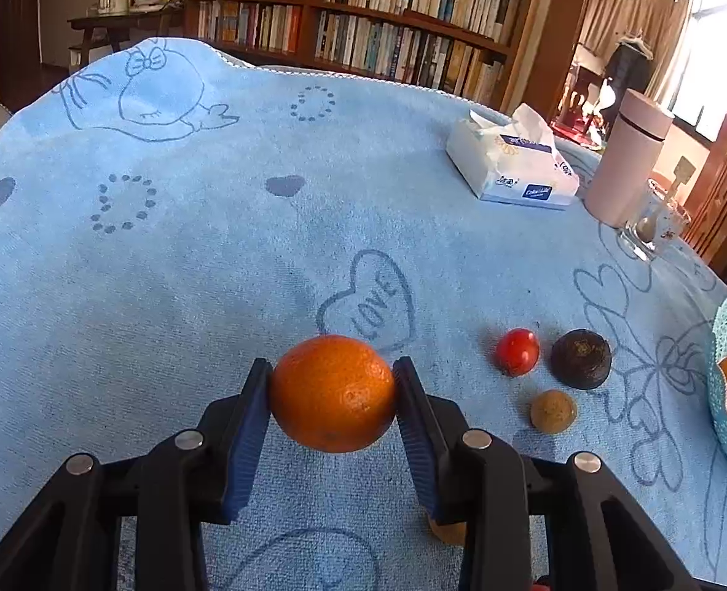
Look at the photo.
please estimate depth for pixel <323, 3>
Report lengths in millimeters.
1134
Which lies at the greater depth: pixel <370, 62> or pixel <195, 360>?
pixel <370, 62>
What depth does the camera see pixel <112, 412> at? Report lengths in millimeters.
141
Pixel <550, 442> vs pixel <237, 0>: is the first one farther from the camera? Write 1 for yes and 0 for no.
0
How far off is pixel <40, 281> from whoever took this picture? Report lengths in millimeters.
159
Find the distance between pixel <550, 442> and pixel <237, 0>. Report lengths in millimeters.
1943
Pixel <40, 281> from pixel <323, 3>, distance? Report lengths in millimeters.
1479
